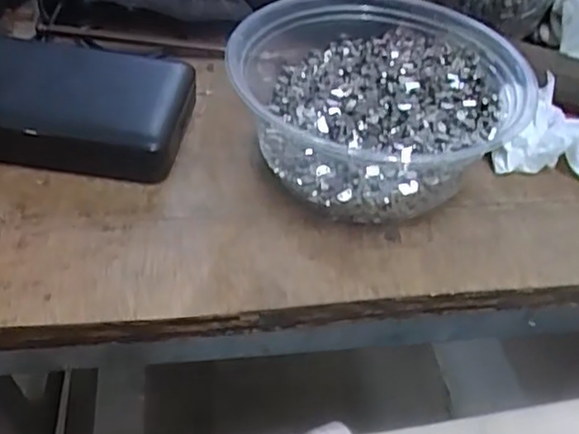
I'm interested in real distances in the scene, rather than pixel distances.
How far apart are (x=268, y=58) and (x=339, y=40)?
1.65 inches

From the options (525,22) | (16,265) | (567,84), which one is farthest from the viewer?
(525,22)

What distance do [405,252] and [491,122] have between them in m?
0.069

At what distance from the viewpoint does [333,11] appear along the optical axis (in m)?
0.334

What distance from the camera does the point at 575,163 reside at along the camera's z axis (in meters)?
0.324

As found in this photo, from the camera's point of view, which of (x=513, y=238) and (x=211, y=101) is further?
(x=211, y=101)

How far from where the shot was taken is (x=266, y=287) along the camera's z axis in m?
0.264

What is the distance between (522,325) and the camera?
1.079ft

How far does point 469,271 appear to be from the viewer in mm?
280

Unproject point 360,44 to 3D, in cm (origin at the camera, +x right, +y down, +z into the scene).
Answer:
(3.7, -8.9, 33.5)

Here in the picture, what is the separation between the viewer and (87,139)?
11.61 inches

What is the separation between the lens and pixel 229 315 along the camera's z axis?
0.255 meters

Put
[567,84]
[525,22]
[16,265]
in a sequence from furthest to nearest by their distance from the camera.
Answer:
[525,22] > [567,84] > [16,265]

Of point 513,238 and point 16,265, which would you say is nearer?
point 16,265

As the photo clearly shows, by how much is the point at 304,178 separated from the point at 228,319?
7.3 cm

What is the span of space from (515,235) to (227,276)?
13.4 centimetres

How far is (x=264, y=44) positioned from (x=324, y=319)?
0.139 metres

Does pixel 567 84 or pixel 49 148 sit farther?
pixel 567 84

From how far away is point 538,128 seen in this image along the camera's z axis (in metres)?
0.324

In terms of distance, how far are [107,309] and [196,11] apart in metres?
0.203

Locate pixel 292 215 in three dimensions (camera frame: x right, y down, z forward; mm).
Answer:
(2, -1, 296)

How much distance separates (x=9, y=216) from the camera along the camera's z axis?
0.924 feet

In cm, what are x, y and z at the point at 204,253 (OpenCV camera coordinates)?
(-3.6, 1.6, 27.7)
